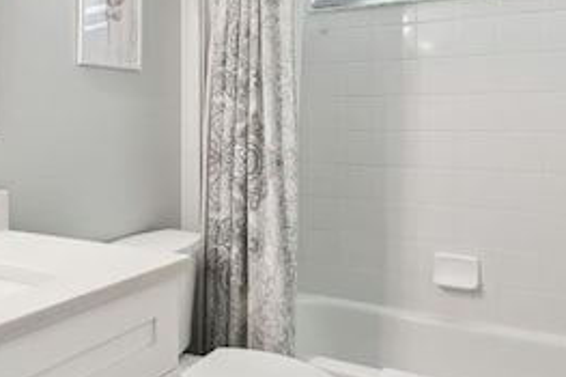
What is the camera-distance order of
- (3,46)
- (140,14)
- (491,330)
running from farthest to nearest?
(491,330)
(140,14)
(3,46)

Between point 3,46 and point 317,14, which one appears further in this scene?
point 317,14

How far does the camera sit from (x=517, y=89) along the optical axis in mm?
2455

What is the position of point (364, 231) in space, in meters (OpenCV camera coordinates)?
(0.34, 0.18, 2.75)

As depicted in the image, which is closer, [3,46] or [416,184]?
[3,46]

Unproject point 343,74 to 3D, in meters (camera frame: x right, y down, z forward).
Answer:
(0.26, -0.53, 2.71)

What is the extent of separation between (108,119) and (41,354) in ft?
3.61

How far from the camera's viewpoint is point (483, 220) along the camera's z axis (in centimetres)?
255

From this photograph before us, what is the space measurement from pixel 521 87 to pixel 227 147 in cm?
121

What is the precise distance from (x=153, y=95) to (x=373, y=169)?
1110 mm

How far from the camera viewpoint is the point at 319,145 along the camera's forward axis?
110 inches

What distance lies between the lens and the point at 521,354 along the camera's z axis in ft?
8.09

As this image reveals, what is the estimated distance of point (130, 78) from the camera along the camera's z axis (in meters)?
1.92

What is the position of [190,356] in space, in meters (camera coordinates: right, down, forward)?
(-0.33, 0.56, 2.04)

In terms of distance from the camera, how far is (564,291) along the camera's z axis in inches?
97.2

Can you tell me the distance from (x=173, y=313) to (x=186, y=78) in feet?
3.98

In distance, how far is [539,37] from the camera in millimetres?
2411

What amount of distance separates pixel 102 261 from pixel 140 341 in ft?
0.54

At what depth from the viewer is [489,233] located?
2547mm

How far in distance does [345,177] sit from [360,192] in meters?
0.09

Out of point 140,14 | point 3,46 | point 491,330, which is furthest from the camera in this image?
point 491,330

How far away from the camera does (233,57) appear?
2.07 m

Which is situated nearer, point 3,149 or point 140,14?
point 3,149
